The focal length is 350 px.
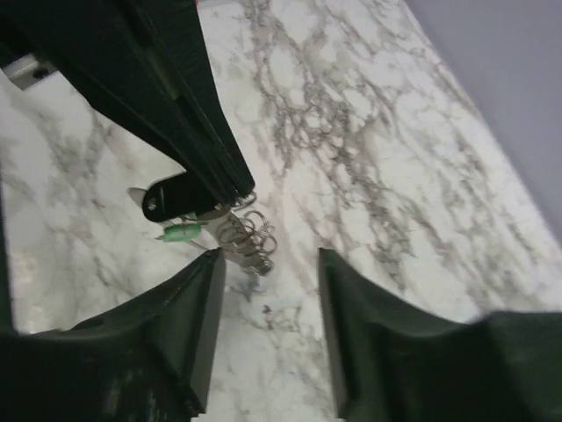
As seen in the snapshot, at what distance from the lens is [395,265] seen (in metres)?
0.421

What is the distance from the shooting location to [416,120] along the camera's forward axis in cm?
55.4

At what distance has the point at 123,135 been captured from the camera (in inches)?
14.86

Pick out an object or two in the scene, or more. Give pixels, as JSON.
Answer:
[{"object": "keyring", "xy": [246, 236]}, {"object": "green key", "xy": [182, 233]}]

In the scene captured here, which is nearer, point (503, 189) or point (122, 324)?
point (122, 324)

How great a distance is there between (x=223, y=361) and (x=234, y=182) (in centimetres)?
23.4

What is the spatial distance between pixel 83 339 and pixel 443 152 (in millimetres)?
579

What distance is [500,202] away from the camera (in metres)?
0.537

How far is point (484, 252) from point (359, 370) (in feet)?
1.598

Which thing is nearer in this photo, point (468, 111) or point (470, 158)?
point (470, 158)

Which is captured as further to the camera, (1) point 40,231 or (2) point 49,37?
(1) point 40,231

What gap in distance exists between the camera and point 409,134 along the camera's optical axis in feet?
1.747

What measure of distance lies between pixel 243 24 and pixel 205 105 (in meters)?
0.471

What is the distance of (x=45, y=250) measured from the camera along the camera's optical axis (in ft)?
1.006

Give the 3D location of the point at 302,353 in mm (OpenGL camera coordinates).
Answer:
(19, -139, -341)

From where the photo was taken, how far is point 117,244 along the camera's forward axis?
32.8cm

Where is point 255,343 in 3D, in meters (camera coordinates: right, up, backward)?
(-0.028, -0.125, -0.332)

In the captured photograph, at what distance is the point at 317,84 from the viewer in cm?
51.2
